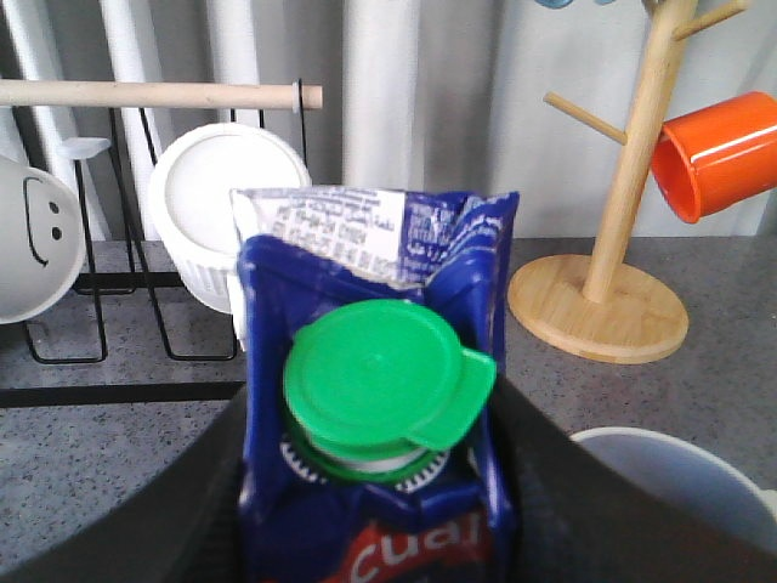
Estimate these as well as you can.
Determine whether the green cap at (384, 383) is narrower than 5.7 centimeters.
yes
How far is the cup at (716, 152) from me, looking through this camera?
38.7 centimeters
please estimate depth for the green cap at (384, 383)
8.9 centimeters
